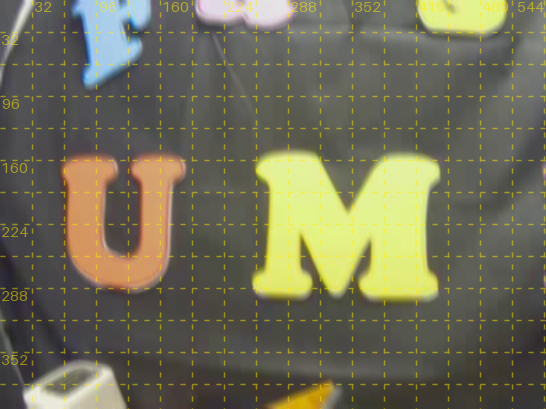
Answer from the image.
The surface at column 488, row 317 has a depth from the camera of 27.6 inches.
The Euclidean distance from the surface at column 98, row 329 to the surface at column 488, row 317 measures 33.0 inches.
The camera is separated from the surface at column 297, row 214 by 32.3 inches.
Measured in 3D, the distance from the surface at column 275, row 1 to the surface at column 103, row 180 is 22.0 inches.
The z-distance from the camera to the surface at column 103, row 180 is 35.7 inches.
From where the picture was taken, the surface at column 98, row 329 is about 34.7 inches away.
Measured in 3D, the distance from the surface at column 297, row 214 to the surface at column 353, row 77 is 12.8 inches.
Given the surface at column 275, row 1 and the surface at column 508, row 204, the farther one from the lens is the surface at column 275, row 1.
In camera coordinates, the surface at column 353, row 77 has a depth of 31.9 inches.
